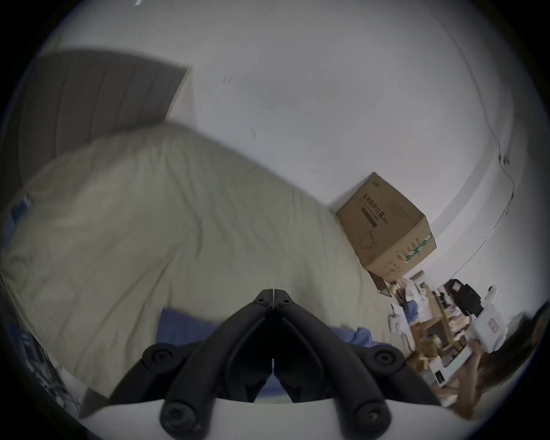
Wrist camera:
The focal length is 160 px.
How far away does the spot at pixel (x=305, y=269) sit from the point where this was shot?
52.4 cm.

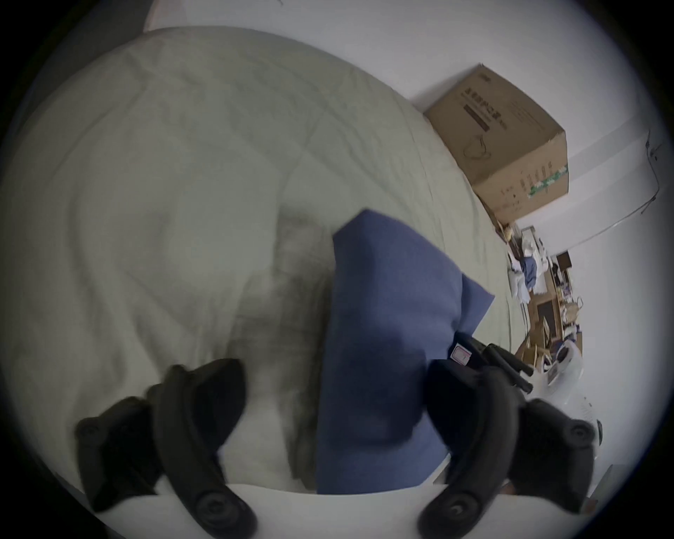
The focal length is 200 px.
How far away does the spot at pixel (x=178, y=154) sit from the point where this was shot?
10.6 cm.

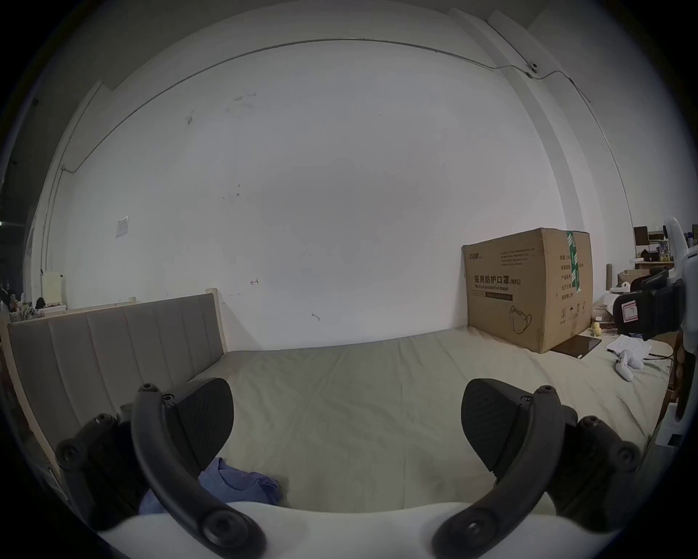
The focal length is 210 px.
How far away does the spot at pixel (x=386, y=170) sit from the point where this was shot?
112.5 cm.

